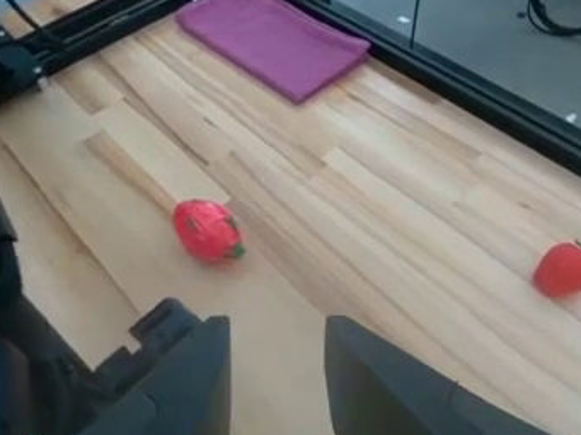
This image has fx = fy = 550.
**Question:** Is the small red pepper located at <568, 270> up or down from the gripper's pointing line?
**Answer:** down

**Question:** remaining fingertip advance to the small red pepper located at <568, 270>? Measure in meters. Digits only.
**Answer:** 0.292

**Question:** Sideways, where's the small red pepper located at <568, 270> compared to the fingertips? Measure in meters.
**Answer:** 0.247 right

